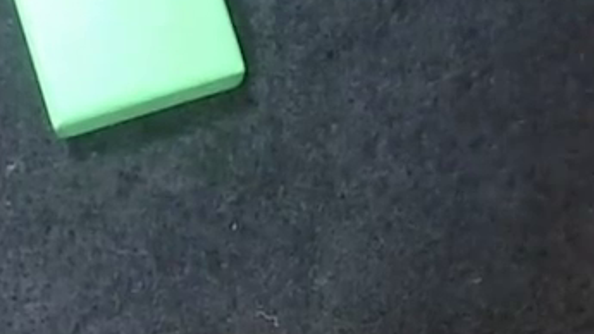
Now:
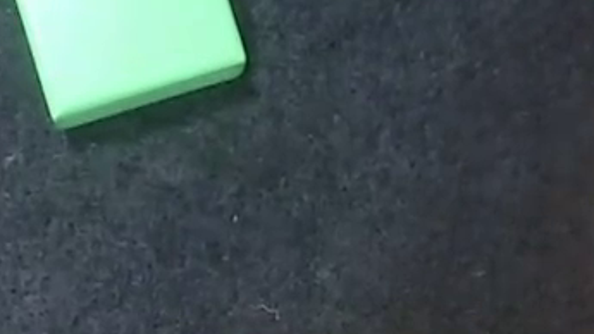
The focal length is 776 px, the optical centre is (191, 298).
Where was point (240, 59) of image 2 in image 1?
[239, 69]
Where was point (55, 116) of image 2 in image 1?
[56, 125]
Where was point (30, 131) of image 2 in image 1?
[31, 140]
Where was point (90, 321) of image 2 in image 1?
[90, 328]
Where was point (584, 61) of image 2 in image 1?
[579, 70]
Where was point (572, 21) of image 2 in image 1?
[567, 31]
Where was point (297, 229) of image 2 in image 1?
[295, 237]
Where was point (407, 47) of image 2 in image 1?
[404, 57]
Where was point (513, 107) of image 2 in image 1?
[510, 116]
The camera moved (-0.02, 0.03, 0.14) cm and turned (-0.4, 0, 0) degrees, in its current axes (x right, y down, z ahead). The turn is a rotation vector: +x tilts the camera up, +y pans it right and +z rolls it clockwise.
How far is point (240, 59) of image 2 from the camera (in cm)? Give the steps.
Same point in image 1: (239, 69)
Lens distortion: small
Without the rotation = (239, 69) rotated by (0.4, 0, 0) degrees = (239, 63)
Disparity in y = 63 - 59 = 4 px, too small to triangulate
Estimated depth ~ 14.9 cm
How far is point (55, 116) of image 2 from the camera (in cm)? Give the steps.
Same point in image 1: (56, 125)
Lens distortion: small
Without the rotation = (56, 125) rotated by (0.4, 0, 0) degrees = (56, 119)
Disparity in y = 119 - 116 = 3 px, too small to triangulate
Estimated depth ~ 15.0 cm
